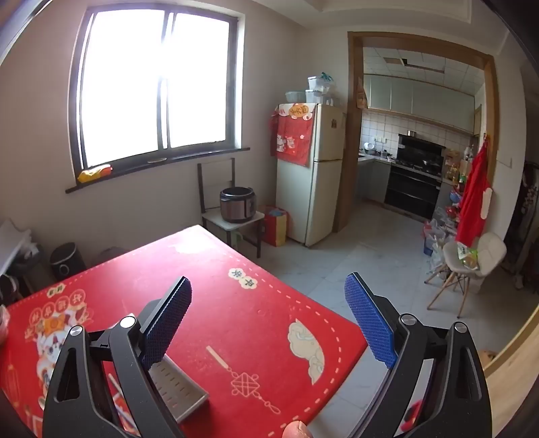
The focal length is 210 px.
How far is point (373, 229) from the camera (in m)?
2.425
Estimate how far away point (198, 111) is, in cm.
150.6
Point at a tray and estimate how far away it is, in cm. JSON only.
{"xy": [182, 390], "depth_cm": 28.6}
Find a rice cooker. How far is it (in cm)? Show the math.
Location: (237, 204)
Opposite edges: (220, 205), (256, 205)
Size in the image = 256 − 220 = 36 px
Actual size ≈ 26.9 cm
Distance = focal length × actual size ÷ size in the image = 210 × 26.9 ÷ 36 = 156.9 cm
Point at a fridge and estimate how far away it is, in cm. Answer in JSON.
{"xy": [313, 168], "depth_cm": 170.0}
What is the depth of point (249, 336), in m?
0.429
